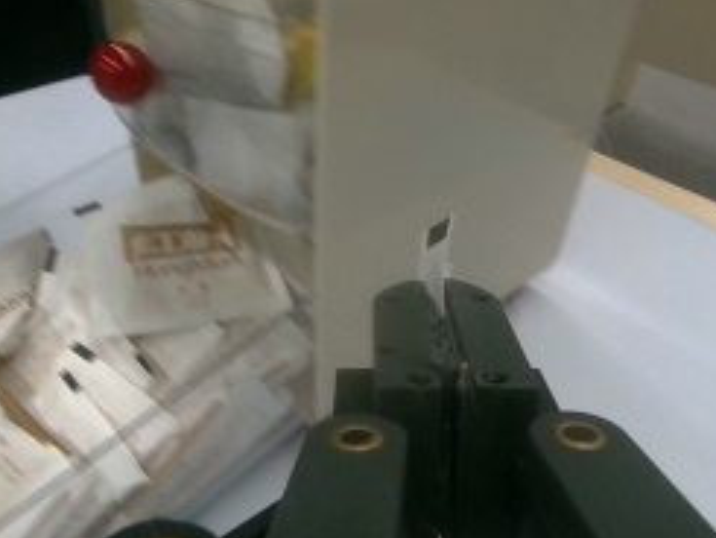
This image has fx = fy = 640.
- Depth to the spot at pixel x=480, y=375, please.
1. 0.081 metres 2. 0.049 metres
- 1
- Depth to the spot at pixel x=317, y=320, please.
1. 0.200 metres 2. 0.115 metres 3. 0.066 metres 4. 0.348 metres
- 1
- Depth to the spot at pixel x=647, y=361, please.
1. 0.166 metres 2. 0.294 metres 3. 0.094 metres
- 2
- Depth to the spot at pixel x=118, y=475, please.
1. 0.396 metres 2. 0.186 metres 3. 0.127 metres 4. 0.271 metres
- 2
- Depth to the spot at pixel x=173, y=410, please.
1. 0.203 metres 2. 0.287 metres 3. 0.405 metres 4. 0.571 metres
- 1
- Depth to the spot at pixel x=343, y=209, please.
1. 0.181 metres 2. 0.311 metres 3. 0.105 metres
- 1
